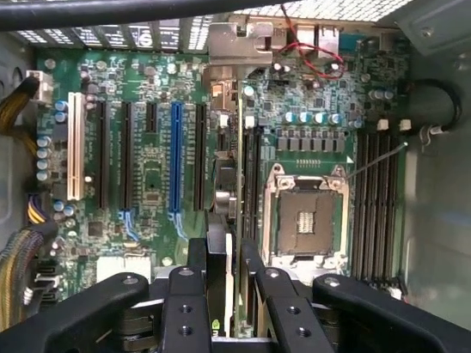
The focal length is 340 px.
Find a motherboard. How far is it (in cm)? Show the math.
Position in the image: (139, 144)
Edges: (37, 175), (372, 157)
Size in the image = √((372 − 37)² + (175 − 157)²) = 335 px
Actual size ≈ 28.6 cm
Distance from the camera = focal length × actual size ÷ size in the image = 340 × 28.6 ÷ 335 = 29.0 cm
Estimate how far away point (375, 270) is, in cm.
29.9
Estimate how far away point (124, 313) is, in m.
0.095
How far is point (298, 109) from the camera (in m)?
0.293
